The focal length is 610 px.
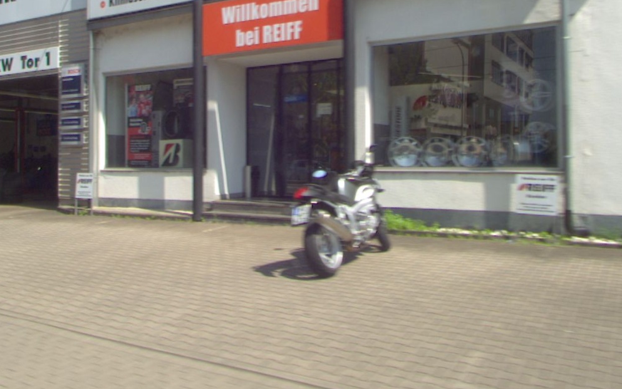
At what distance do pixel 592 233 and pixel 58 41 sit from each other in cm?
1111

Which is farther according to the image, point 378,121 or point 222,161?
point 222,161

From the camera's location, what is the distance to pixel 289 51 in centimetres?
1069

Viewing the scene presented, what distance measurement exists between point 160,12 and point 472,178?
6482 mm

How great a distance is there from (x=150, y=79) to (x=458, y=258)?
9.18m

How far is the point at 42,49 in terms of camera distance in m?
13.4

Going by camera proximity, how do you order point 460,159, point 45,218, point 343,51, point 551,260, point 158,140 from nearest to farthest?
1. point 551,260
2. point 460,159
3. point 343,51
4. point 45,218
5. point 158,140

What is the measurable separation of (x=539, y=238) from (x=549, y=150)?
4.35ft

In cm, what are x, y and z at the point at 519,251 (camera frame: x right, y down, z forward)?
(254, 65, 796)

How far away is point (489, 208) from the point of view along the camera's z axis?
9.26 meters

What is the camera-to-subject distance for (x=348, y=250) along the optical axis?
317 inches

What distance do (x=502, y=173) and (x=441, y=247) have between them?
1618 millimetres

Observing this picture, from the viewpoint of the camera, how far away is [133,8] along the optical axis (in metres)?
11.8

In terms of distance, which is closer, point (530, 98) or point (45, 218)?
point (530, 98)

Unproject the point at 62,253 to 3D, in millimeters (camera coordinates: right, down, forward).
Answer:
(-3306, 764, 7963)

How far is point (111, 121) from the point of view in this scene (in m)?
13.1

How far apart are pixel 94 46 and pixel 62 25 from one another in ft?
4.56

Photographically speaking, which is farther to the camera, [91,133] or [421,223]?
[91,133]

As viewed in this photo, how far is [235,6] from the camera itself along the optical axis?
1059cm

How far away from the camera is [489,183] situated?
922 centimetres

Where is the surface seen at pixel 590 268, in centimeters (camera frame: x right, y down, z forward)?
(298, 74, 705)

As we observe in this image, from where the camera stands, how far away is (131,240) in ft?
29.5

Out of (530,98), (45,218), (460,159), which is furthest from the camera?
(45,218)
